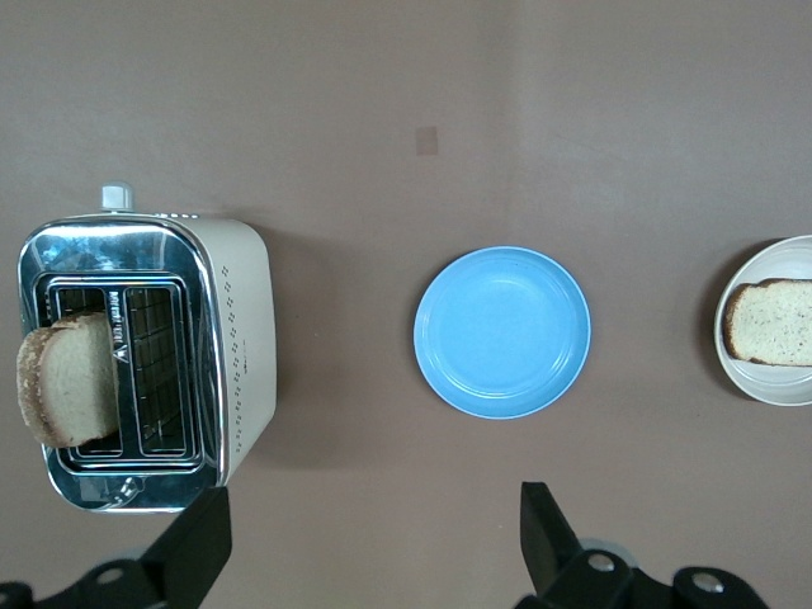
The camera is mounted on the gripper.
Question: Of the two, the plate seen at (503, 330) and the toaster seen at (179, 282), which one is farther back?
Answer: The plate.

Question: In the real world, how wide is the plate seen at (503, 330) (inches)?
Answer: 8 in.

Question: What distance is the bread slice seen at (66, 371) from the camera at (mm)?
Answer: 364 mm.

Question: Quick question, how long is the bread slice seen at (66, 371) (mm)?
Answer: 97 mm.

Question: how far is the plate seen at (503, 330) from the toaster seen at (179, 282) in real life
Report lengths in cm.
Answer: 34 cm.

